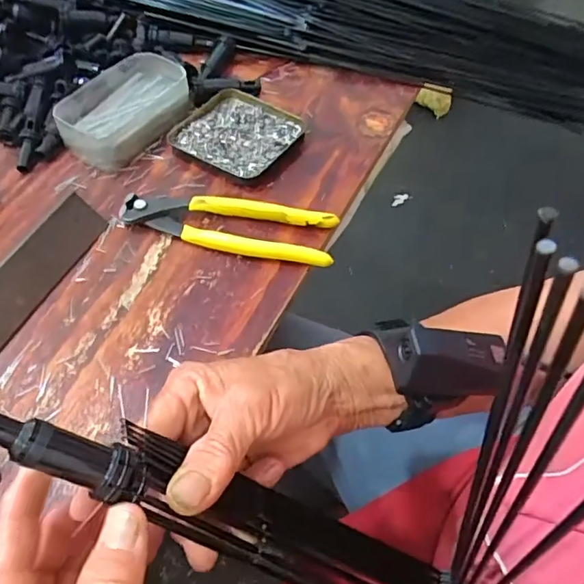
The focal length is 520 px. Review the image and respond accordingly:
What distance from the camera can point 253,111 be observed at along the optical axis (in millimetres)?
488

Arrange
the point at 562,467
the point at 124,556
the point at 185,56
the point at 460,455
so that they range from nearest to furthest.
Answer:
the point at 124,556 → the point at 562,467 → the point at 460,455 → the point at 185,56

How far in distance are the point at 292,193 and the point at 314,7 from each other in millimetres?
252

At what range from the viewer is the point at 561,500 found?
0.238m

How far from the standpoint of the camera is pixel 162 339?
35.7cm

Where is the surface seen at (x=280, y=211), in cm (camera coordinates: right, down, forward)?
(-0.9, -6.4, 41.1)

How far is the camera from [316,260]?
1.274 feet

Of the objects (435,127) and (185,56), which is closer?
(185,56)

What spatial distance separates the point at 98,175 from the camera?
443 millimetres

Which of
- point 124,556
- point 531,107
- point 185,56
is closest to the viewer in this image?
point 124,556

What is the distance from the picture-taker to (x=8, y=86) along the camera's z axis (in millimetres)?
472

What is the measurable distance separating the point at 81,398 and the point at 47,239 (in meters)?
0.128

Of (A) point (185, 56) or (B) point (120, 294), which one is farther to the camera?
(A) point (185, 56)

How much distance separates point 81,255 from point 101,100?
16.1 centimetres

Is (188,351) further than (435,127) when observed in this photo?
No

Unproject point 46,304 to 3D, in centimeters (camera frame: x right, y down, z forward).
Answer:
(-17.6, 0.9, 36.9)

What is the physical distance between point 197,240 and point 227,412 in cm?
18.1

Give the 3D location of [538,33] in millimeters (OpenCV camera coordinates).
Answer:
(250, -262, 524)

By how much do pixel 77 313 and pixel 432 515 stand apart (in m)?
0.328

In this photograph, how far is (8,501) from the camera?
21.9cm

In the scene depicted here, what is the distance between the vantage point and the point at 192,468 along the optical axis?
0.236 metres

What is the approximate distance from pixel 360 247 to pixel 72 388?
1196 mm

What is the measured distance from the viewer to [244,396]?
0.830 feet
